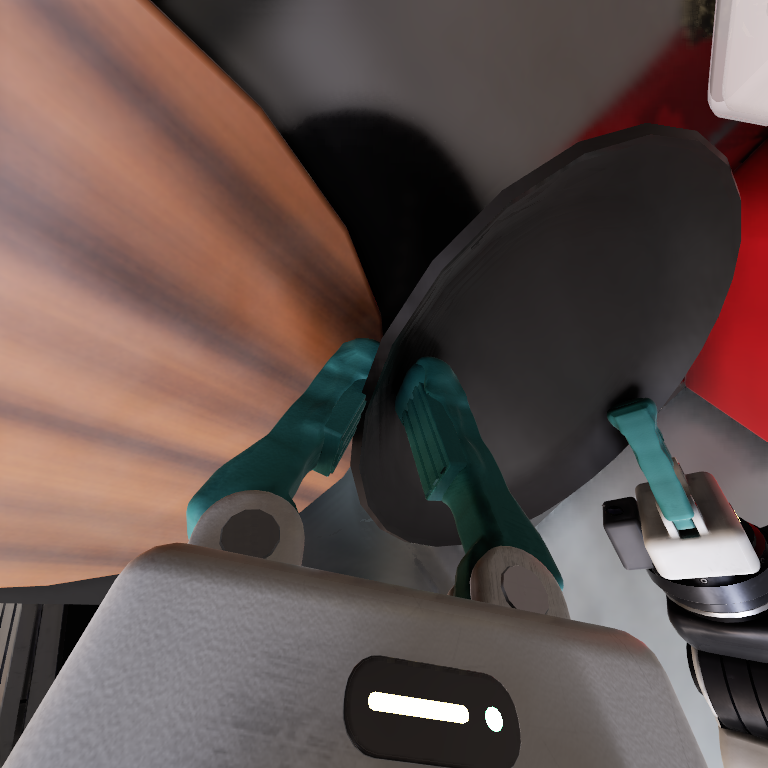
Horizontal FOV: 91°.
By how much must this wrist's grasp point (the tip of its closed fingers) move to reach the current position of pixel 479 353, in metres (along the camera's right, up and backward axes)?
(0.033, 0.008, -0.015)

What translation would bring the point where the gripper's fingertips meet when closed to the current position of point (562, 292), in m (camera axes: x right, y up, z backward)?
(0.065, 0.032, -0.018)

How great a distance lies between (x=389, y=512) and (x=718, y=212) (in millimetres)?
167

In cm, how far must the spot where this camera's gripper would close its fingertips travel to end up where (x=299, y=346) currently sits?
5.9

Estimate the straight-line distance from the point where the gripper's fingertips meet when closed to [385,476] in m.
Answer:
0.044

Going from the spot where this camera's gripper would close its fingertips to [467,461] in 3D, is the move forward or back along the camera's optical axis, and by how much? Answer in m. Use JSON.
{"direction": "back", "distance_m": 0.032}

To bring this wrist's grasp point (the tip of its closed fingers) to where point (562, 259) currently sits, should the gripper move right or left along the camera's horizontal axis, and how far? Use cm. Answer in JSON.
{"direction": "right", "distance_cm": 5.9}

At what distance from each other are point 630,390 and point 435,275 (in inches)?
8.12

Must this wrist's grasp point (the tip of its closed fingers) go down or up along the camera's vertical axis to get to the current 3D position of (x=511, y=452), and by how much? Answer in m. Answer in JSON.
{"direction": "down", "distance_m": 0.041}

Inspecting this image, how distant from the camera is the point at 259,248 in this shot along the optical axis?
0.437 ft

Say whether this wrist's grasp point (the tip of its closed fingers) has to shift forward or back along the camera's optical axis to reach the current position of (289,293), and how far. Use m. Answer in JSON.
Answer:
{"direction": "forward", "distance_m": 0.025}

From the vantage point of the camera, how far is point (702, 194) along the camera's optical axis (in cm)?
12.8

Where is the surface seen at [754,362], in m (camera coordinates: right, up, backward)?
(0.361, 0.021, -0.363)

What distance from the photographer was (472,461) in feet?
0.299

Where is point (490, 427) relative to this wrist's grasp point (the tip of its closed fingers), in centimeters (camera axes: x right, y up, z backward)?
(4.8, -2.4, -5.4)

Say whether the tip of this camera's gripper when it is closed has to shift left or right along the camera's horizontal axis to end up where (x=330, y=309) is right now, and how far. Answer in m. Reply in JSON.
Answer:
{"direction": "left", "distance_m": 0.026}

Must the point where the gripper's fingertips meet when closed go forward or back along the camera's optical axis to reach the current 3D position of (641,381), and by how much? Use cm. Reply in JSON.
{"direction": "forward", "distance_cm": 10.4}

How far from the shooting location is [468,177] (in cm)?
17.8

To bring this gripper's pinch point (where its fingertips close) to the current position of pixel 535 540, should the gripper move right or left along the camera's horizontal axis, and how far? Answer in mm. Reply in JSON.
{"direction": "right", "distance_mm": 30}

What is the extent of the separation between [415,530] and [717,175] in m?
0.171
